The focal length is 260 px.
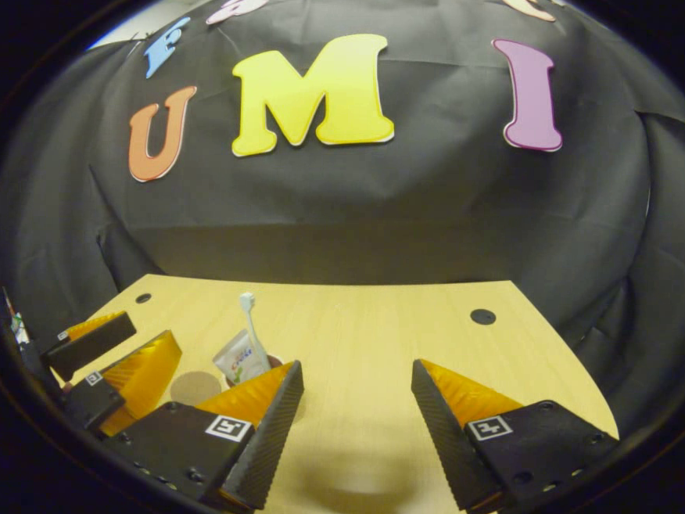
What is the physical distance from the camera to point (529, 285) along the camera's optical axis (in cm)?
49.2

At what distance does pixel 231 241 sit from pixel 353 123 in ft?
1.30

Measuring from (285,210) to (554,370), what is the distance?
603 mm

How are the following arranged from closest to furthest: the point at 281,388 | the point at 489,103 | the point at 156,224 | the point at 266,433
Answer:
the point at 266,433, the point at 281,388, the point at 489,103, the point at 156,224

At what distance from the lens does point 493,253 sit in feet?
1.57

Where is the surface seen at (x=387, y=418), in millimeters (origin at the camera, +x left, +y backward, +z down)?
(-51, -249, 228)

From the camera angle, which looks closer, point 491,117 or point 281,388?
point 281,388

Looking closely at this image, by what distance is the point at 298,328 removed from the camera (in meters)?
0.43

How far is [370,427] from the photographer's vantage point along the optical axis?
238 mm

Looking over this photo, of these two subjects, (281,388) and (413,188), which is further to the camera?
(413,188)

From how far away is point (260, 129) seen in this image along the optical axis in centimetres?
44.4

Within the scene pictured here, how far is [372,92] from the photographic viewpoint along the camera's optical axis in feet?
1.22

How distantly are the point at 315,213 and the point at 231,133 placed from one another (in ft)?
0.96

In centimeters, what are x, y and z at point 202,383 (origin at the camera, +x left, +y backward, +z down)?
(22.2, -29.7, 22.0)

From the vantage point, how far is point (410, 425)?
23.2cm

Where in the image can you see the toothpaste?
(237,361)

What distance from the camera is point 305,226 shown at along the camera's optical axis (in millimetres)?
512

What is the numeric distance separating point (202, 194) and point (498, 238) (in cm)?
67.9
